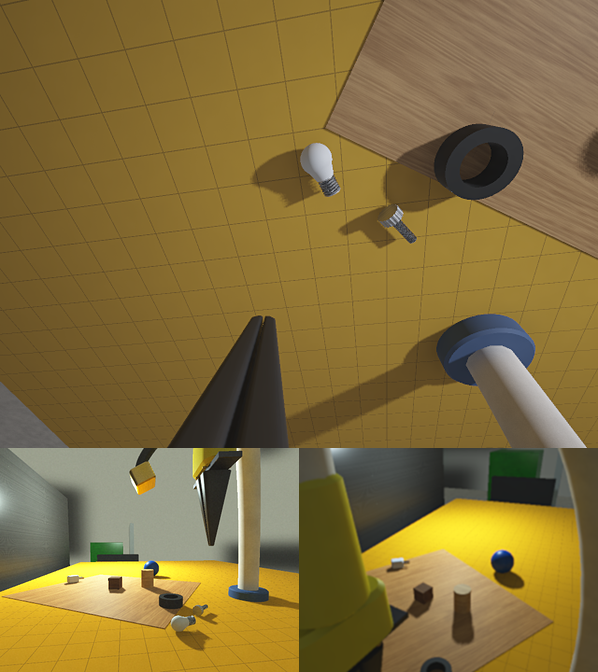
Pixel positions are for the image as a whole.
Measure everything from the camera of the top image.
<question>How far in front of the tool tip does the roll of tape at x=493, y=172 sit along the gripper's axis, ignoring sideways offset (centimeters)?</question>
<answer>approximately 12.0 centimeters</answer>
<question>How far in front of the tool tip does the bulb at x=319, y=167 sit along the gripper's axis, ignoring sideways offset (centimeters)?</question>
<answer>approximately 10.6 centimeters</answer>
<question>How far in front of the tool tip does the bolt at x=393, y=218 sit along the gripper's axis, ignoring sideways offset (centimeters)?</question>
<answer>approximately 11.2 centimeters</answer>
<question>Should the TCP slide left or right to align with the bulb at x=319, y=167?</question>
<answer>right</answer>
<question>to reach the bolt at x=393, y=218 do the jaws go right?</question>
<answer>yes</answer>
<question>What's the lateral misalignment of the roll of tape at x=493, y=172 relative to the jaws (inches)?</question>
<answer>6.0 inches right</answer>
